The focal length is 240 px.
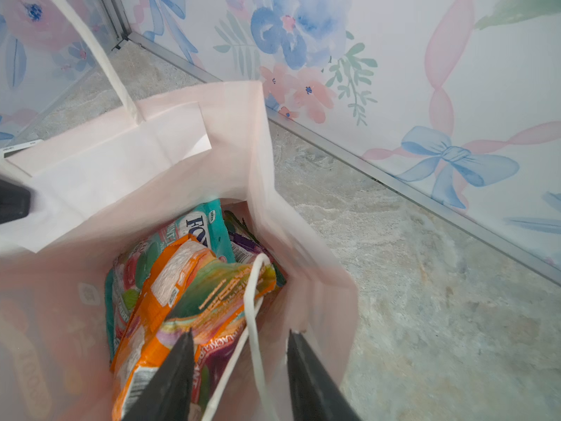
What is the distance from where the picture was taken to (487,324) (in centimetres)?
40.6

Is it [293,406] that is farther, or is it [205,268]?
[205,268]

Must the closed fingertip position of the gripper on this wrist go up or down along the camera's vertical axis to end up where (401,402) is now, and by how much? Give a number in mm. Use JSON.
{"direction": "down", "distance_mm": 189}

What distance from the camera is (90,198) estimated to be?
13.2 centimetres

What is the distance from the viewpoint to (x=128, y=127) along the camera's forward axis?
118mm

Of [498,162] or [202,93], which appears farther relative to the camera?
[498,162]

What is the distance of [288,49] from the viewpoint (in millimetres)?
382

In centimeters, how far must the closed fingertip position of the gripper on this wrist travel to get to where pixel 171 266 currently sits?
11.5

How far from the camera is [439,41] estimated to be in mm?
306

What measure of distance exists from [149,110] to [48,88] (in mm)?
538

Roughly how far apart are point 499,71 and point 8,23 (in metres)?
0.702

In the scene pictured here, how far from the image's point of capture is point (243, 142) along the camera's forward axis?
0.550 ft

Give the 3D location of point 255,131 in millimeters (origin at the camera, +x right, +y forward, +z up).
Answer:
(-18, 149, 47)

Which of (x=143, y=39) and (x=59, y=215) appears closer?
(x=59, y=215)

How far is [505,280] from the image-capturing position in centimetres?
43.6

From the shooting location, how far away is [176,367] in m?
0.062

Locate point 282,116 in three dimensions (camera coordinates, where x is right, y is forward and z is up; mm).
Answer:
(-1, 483, 177)

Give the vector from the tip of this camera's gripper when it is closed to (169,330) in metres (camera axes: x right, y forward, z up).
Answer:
(-0.039, 0.019, -0.006)

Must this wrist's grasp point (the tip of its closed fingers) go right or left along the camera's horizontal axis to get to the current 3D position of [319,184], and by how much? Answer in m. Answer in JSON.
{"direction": "right", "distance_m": 0.080}

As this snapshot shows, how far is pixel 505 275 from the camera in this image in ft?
1.438

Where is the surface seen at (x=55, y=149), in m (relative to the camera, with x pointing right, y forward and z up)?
(-0.118, 0.106, 0.031)

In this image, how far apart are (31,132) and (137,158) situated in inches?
17.13

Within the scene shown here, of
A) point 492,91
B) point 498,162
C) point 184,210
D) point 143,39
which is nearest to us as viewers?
point 184,210

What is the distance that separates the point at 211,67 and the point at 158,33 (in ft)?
0.446

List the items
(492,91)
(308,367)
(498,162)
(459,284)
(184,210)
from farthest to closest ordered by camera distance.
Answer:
(459,284) > (498,162) > (492,91) > (184,210) > (308,367)

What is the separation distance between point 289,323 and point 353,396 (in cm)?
23.3
